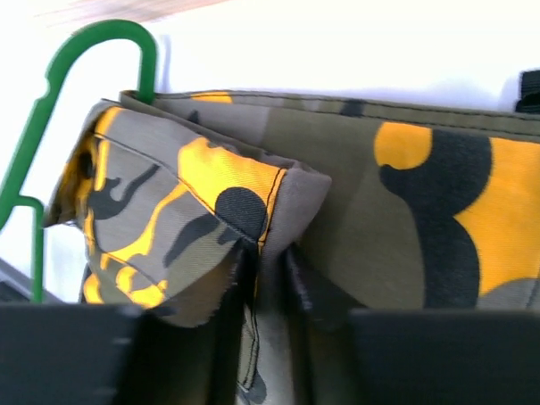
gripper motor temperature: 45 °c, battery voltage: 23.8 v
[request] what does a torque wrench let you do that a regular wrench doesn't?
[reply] it lets you tighten a bolt to a specific torque so it isn't too loose or too tight.
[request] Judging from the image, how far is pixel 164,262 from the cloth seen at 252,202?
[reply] 0.080 m
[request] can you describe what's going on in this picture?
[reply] a dark gripper is at the bottom of the view, up against a folded piece of camouflage-patterned fabric. a green plastic piece with a curved hook is on the left, and the surface behind is mostly white.
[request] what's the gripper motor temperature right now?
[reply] the gripper motor is at 45 °c.
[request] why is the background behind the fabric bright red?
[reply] it isn't red, it's mostly white.
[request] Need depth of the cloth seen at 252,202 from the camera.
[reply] 0.134 m
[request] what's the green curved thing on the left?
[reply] it looks like a green plastic hanger with a hooked top.
